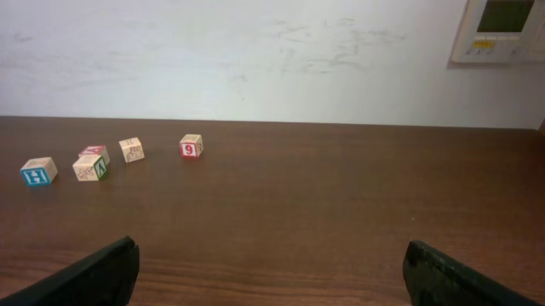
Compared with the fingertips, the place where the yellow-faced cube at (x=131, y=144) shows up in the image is higher.
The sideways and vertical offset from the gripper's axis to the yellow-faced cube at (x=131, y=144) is 24 centimetres to the left and 11 centimetres down.
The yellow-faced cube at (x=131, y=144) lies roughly 44 centimetres from the fingertips.
